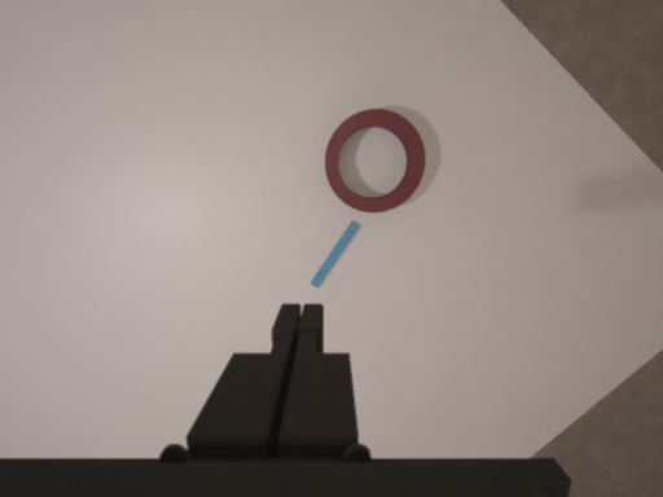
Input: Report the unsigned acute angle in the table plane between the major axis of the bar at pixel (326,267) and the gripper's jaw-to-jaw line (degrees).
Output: approx. 57 degrees
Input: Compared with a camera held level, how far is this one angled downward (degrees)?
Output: approx. 76 degrees
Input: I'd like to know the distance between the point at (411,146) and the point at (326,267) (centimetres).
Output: approx. 16.3 cm
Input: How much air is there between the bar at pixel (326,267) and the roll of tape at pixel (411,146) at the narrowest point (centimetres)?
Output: approx. 1.6 cm
